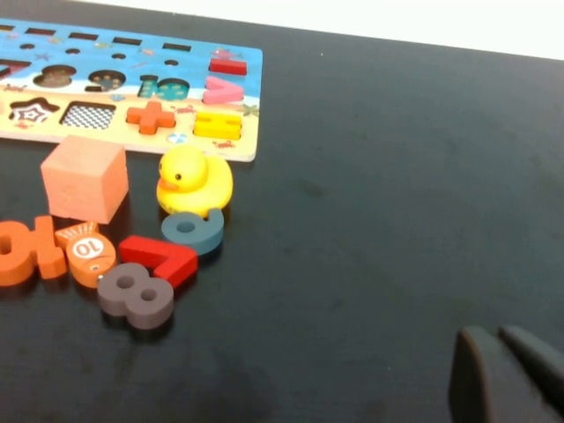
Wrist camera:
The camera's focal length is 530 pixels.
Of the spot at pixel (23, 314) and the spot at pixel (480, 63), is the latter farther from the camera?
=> yes
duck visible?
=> yes
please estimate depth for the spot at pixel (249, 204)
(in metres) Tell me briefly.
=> Depth: 0.302m.
